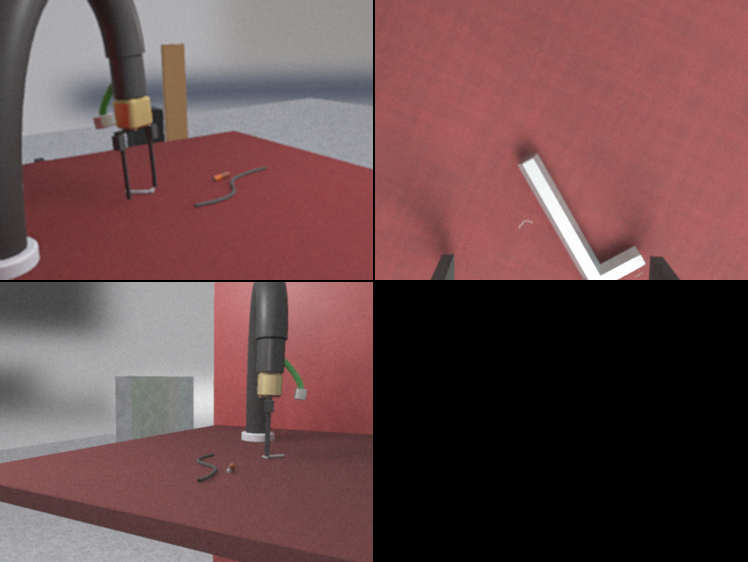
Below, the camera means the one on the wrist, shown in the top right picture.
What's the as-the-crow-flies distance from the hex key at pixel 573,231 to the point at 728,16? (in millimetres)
roughly 83mm
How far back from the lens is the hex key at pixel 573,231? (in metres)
Roughly 0.124m from the viewpoint.
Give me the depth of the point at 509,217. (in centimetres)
12.6cm.
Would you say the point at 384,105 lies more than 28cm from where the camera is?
no
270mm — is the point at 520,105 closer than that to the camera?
yes
